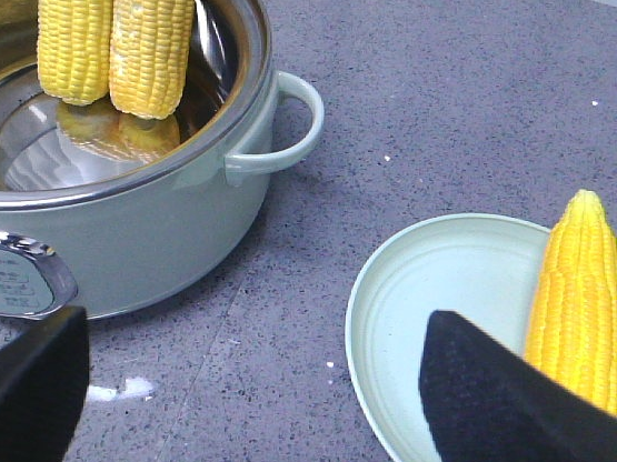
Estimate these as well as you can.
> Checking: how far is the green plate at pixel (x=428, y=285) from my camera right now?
14.4 inches
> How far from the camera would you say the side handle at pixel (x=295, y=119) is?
18.3 inches
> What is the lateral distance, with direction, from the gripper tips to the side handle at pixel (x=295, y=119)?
right: 1.3 inches
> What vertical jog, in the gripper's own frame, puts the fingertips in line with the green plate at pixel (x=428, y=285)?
down: 4.2 inches
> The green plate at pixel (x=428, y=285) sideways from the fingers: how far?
right: 4.4 inches
